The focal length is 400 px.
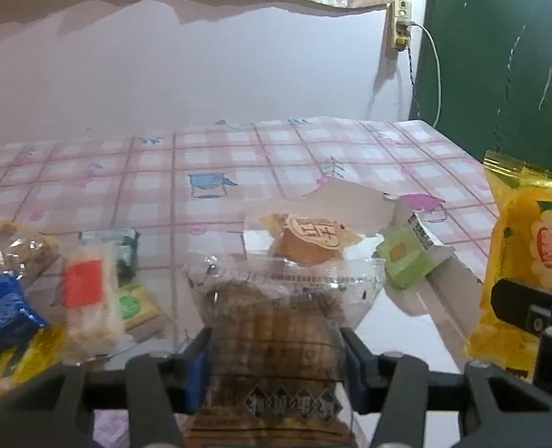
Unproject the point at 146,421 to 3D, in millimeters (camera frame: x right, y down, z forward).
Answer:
(-25, 38, 67)

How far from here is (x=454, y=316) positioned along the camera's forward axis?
0.991 feet

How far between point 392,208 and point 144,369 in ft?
1.158

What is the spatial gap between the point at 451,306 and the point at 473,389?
0.252 m

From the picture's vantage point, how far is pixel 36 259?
0.304 m

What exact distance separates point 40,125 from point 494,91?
1.196 metres

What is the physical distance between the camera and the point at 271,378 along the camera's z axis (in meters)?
0.108

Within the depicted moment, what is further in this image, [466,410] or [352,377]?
[352,377]

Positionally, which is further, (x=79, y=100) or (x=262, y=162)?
(x=79, y=100)

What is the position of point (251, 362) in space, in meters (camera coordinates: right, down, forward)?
(-0.007, 0.041, 0.112)

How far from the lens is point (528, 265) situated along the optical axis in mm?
143

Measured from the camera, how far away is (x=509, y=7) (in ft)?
2.324

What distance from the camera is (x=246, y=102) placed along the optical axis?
1102 millimetres

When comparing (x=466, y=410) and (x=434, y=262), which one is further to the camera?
(x=434, y=262)

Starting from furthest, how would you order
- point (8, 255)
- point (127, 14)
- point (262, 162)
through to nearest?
point (127, 14)
point (262, 162)
point (8, 255)

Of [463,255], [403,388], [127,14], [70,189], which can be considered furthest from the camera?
[127,14]

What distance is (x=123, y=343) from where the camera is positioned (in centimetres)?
24.4

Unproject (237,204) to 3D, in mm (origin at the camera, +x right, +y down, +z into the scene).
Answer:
(-42, -22, 437)

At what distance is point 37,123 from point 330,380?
1132 millimetres

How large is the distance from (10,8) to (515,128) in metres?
1.285

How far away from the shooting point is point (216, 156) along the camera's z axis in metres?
0.537

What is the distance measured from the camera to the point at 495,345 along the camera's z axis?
5.99 inches

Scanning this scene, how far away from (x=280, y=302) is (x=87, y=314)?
0.169 metres
